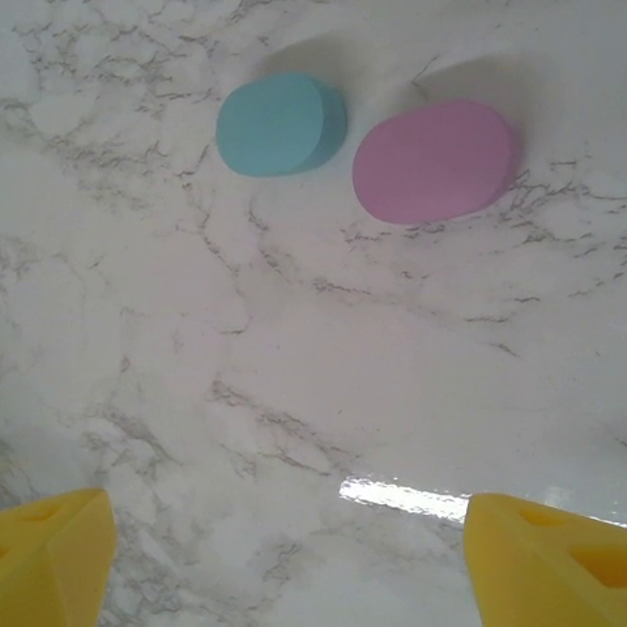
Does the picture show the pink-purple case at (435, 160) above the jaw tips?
yes
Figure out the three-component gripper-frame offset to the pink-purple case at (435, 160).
right 5.1 centimeters, then up 4.3 centimeters, then forward 12.0 centimeters
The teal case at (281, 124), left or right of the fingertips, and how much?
left 0.4 centimeters
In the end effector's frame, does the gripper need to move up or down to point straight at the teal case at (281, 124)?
up
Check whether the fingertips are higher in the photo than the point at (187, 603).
yes
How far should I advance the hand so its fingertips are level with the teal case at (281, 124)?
16.3 centimeters
